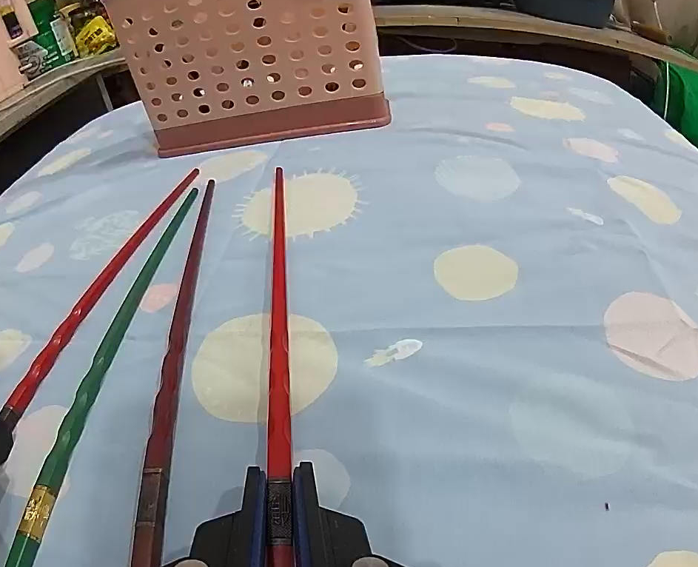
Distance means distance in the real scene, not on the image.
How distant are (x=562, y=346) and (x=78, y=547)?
175 millimetres

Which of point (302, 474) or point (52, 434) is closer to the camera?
point (302, 474)

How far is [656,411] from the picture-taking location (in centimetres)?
12.5

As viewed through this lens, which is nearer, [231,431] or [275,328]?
[231,431]

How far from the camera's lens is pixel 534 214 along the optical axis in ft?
0.698

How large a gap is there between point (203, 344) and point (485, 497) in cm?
11.5

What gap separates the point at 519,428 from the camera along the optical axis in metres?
0.128

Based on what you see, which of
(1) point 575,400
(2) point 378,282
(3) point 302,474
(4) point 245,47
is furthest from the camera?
(4) point 245,47

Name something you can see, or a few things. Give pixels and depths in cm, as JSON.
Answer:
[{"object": "basket", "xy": [249, 56], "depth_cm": 28.6}]

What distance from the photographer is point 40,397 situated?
0.155m

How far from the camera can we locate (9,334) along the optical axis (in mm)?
191

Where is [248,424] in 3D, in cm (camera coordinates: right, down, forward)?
(-3.2, 4.5, 13.9)

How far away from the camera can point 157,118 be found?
0.323 meters

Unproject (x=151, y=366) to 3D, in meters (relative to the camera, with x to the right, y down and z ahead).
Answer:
(-0.076, 0.030, 0.163)

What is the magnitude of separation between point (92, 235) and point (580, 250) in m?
0.270

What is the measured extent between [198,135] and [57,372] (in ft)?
0.730

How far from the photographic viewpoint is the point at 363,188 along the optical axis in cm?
24.6

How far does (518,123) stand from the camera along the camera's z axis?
1.010 feet
